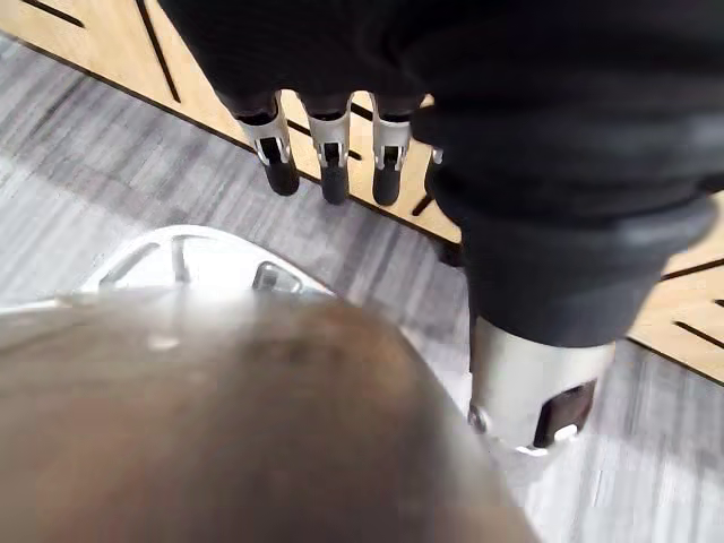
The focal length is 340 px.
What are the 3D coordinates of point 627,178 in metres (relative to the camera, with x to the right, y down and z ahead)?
(0.037, -0.015, 0.049)

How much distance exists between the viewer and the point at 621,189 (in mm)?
51

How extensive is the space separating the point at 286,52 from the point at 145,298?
157 millimetres

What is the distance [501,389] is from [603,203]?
47mm

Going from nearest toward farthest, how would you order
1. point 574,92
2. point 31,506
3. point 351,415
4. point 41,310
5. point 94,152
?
point 574,92 → point 31,506 → point 351,415 → point 41,310 → point 94,152

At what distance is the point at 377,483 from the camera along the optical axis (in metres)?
0.090

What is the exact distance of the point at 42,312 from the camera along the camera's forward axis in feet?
0.529

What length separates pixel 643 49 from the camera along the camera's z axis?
40mm

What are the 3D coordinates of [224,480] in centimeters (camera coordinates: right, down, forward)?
(-3.6, 4.8, 8.4)

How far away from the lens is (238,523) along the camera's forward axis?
2.96 inches

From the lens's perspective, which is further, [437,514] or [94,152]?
[94,152]

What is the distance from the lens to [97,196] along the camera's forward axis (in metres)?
0.676

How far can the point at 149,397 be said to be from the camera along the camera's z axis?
0.349 ft

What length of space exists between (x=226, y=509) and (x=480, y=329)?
0.071 meters

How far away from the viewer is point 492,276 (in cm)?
7.0

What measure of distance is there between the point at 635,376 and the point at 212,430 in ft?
3.231

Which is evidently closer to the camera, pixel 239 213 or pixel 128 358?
pixel 128 358

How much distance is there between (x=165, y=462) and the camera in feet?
0.283

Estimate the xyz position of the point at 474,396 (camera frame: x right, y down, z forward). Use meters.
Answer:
(0.027, 0.030, 0.090)

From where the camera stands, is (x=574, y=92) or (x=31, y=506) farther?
(x=31, y=506)

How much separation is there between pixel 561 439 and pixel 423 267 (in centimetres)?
68.9

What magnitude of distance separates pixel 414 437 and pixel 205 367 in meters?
0.078

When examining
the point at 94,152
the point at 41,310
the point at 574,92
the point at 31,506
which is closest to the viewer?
the point at 574,92
